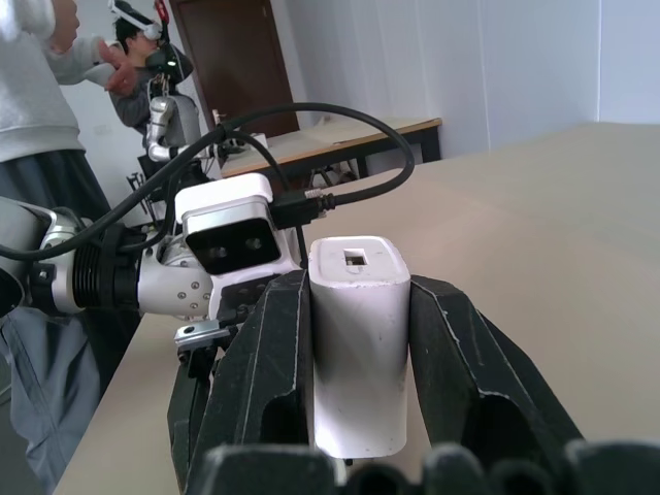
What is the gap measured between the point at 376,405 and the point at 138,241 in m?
0.228

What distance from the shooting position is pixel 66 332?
75.6cm

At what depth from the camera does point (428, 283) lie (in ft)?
0.285

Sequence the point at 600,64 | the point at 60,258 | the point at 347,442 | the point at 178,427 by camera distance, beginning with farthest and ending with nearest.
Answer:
the point at 600,64 → the point at 60,258 → the point at 178,427 → the point at 347,442

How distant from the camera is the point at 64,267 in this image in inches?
10.21

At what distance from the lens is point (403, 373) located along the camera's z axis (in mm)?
95

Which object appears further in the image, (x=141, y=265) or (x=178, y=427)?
(x=141, y=265)

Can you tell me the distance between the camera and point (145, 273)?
0.893 feet

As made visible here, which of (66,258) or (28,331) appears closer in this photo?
(66,258)

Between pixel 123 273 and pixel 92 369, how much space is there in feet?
2.093

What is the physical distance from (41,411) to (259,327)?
90.9cm

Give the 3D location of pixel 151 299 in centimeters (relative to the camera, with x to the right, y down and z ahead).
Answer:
(-11.9, 3.6, 27.8)

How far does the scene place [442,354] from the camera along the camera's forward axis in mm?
69

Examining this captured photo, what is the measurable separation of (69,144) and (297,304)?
969mm

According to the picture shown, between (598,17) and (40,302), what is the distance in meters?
0.915

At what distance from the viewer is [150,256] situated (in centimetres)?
27.5

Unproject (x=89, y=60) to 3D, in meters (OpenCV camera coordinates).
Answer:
(-0.527, -0.420, 0.903)

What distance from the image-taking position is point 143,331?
367 mm

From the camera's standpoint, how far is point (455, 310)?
72 mm

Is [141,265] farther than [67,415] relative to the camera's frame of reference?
No

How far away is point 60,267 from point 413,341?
0.836 ft

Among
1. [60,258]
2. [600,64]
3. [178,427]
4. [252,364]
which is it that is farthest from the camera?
[600,64]

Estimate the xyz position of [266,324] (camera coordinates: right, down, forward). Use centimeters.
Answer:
(-1.0, 1.3, 6.9)
